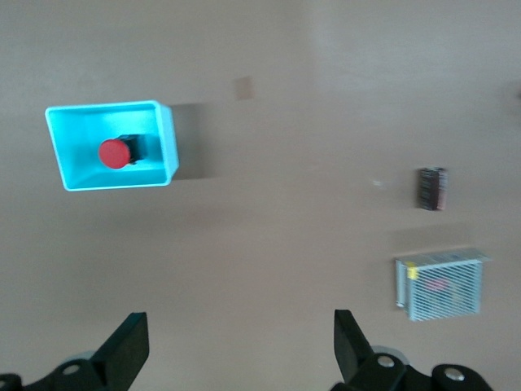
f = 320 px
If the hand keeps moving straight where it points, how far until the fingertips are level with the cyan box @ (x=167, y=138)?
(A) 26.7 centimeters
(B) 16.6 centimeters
A
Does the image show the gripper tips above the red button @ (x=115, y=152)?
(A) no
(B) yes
A
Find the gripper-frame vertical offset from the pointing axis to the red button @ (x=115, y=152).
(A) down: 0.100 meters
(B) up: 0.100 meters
B
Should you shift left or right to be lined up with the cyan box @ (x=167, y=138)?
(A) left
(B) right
A
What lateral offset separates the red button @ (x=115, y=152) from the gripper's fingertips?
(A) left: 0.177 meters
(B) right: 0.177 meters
A
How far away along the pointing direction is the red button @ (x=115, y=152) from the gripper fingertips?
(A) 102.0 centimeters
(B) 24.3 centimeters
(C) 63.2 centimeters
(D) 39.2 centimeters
B
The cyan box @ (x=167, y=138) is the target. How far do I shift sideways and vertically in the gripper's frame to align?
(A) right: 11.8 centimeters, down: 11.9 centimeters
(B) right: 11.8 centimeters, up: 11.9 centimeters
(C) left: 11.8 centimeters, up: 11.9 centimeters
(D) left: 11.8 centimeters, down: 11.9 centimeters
C
